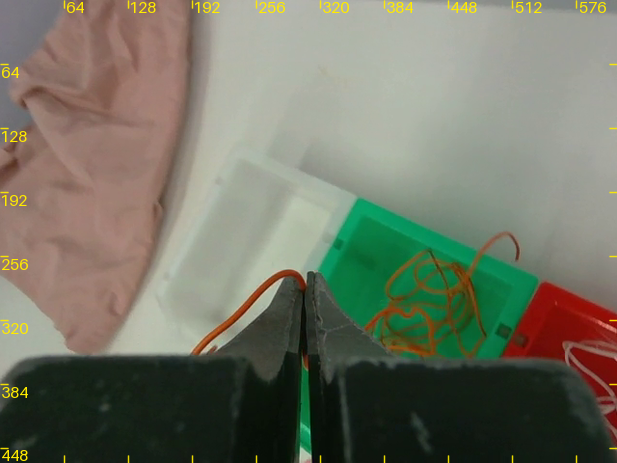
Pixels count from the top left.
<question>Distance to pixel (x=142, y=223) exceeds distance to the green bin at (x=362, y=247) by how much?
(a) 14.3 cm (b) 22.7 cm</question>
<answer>a</answer>
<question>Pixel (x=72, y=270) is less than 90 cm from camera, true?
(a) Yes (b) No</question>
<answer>a</answer>
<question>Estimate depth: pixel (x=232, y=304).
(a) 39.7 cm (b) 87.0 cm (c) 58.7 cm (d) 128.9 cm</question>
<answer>a</answer>
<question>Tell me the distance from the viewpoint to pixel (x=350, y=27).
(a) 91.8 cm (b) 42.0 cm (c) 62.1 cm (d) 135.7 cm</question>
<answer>b</answer>
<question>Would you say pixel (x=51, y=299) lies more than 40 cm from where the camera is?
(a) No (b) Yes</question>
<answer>b</answer>
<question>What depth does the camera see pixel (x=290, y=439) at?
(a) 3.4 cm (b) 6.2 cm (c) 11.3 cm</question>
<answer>b</answer>
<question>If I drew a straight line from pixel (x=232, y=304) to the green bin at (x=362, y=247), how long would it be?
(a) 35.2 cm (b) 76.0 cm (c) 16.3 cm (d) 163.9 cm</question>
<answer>c</answer>
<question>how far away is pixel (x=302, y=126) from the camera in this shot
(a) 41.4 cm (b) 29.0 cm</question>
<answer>a</answer>
